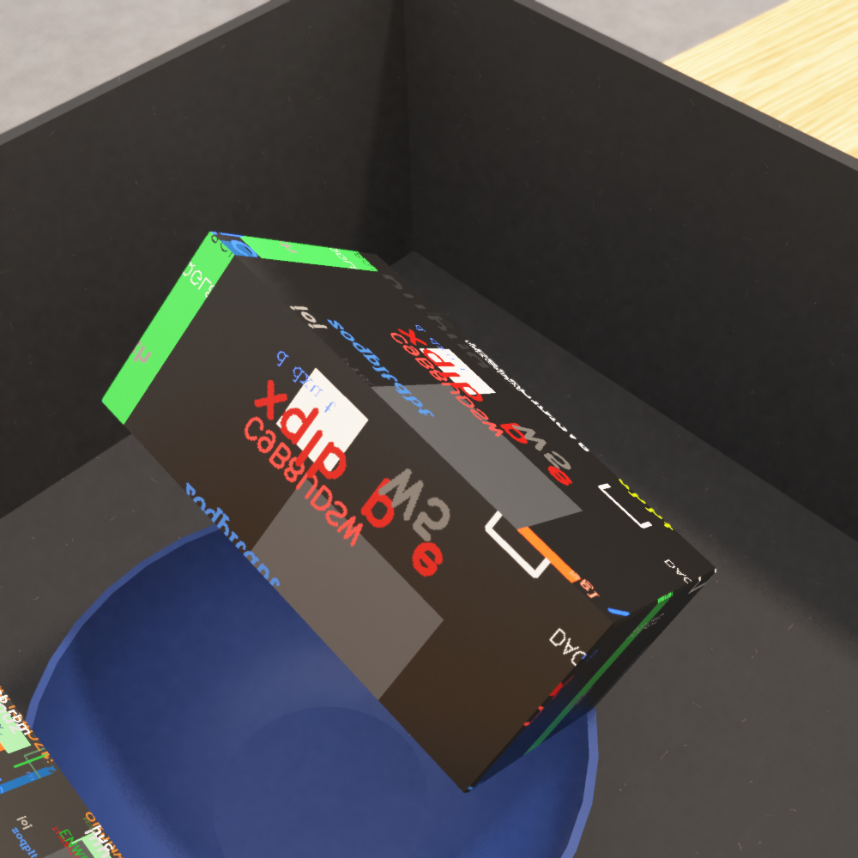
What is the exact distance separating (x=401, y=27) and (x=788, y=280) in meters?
0.21

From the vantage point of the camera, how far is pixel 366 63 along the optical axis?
1.902 feet

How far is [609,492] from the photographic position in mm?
411

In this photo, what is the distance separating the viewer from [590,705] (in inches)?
16.66

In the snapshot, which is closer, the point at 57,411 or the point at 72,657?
the point at 72,657

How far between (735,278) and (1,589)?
32.2 cm

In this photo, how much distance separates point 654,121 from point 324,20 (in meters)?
0.15

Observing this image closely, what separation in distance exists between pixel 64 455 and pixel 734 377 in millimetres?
288

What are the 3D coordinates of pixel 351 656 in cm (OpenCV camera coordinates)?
(-2.1, 6.3, 36.6)

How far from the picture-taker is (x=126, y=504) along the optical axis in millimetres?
572

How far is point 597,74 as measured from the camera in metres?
0.51

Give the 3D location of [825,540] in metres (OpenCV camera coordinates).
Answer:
(0.165, 0.047, 0.550)

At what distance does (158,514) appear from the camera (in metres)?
0.57

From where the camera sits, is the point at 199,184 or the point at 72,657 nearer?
the point at 72,657

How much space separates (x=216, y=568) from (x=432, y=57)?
0.806ft

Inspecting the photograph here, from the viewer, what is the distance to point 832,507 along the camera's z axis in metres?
0.55

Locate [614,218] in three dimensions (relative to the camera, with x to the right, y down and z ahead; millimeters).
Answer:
(77, -88, 551)

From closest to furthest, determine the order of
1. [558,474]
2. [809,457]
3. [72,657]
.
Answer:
[558,474] < [72,657] < [809,457]

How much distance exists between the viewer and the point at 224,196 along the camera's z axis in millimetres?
561

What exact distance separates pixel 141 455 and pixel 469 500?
0.920 ft

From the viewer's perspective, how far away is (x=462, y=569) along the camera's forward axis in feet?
1.14

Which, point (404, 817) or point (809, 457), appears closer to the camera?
point (404, 817)

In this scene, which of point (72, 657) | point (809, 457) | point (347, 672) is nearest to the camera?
point (72, 657)
